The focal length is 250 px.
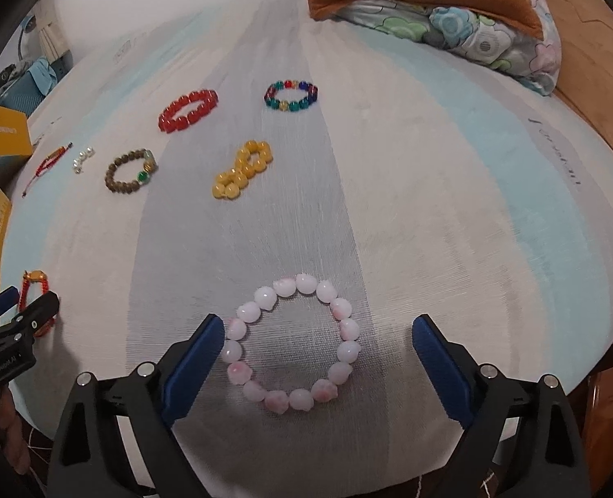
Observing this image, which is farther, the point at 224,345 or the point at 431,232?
the point at 431,232

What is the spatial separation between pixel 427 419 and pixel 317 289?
0.095 meters

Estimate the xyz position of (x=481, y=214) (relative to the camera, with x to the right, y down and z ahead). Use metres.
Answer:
(0.134, -0.027, 0.158)

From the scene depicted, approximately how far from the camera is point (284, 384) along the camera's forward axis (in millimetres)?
112

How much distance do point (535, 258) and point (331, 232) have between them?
168mm

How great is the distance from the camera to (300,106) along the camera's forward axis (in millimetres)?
216

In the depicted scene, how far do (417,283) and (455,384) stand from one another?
0.077m

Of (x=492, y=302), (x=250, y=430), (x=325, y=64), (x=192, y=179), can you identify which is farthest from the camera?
(x=325, y=64)

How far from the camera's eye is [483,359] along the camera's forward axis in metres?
0.111

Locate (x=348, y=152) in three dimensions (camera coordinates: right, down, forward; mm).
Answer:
(32, -76, 186)

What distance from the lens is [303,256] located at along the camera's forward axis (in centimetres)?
14.5

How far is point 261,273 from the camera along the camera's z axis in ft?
0.459

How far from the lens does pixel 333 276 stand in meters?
0.139

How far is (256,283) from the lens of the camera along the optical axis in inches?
5.40

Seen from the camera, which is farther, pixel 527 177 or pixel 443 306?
pixel 527 177

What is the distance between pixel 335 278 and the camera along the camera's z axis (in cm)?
13.8

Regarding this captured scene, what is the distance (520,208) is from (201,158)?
277mm
